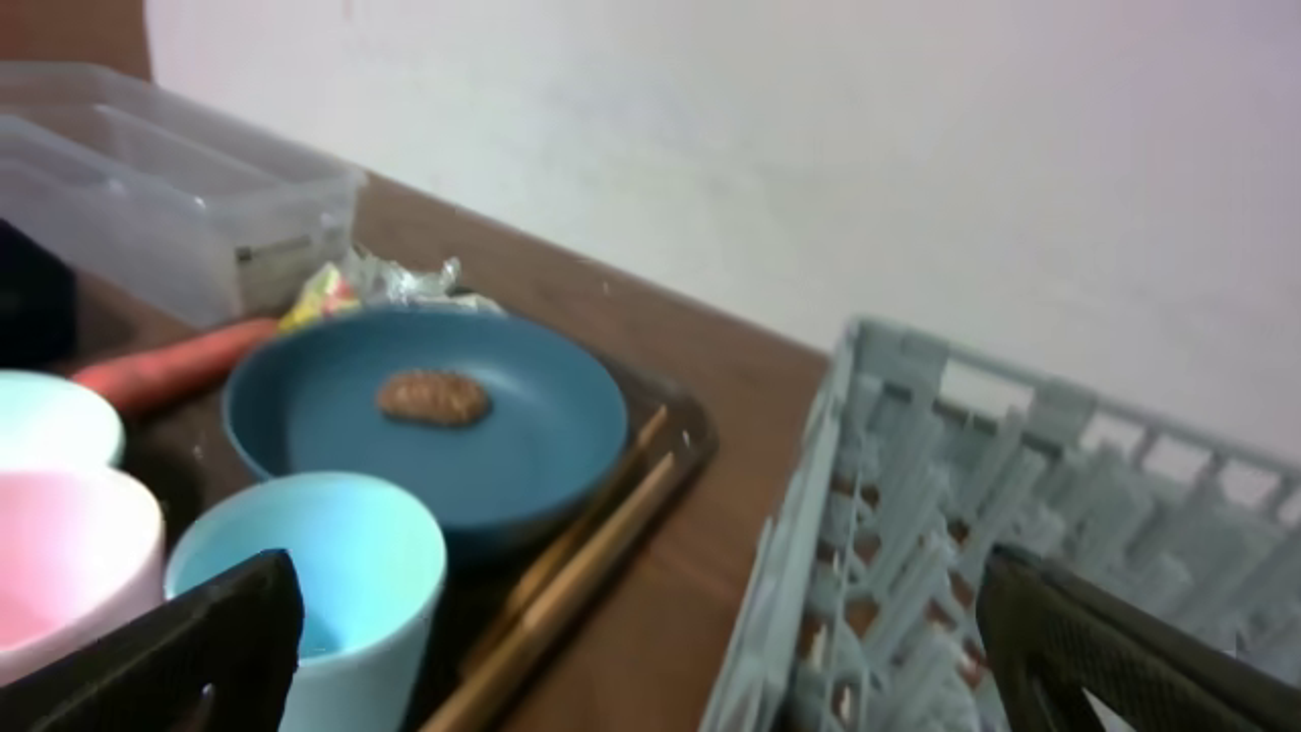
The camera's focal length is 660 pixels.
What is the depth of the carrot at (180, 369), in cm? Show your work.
Actual span ≈ 3.0 cm
Edge pixels: (173, 343), (187, 394)
Span in pixels = sqrt((187 - 173)^2 + (394 - 343)^2) = 53 px
Depth = focal length * actual span / span in pixels = 660 * 3.0 / 53 = 37.4 cm
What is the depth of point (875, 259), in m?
0.58
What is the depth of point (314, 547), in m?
0.23
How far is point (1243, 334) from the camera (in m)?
0.48
